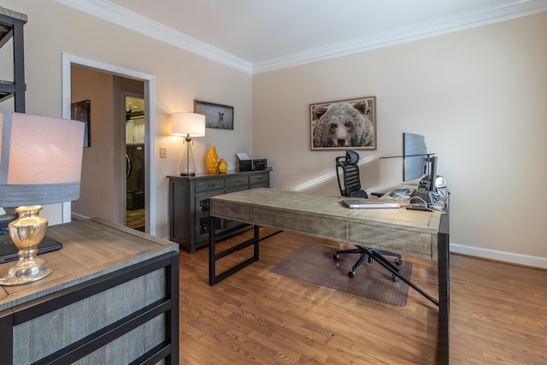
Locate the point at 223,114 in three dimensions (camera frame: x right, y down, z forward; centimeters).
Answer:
(-73, -98, 395)

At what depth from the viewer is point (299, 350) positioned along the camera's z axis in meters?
1.55

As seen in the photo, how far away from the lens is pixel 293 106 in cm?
403

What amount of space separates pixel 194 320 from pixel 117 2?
113 inches

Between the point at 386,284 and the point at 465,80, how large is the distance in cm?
229

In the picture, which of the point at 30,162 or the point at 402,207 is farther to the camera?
the point at 402,207

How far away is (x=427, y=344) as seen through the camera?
5.28 ft

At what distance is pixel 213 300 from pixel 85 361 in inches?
49.3

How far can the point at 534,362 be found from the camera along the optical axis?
4.81 feet

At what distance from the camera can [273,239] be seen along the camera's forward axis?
3.56 meters

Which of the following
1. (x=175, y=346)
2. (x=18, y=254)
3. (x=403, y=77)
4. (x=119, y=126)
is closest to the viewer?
(x=18, y=254)

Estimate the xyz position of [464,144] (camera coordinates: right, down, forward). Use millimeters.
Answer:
(2051, -413, 2918)

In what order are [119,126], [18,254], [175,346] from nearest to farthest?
1. [18,254]
2. [175,346]
3. [119,126]

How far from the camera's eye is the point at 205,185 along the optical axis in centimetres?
318

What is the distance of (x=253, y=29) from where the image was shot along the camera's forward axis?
10.2 ft

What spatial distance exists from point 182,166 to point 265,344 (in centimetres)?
246

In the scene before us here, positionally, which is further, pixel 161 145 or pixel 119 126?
pixel 119 126

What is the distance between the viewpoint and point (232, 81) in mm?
4090

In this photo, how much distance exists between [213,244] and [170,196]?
1254 millimetres

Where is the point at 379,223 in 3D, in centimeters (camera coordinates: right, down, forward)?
(58, 23, 149)

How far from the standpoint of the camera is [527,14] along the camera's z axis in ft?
8.55

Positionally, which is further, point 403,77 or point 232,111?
point 232,111

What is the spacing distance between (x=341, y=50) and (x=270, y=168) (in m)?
1.89
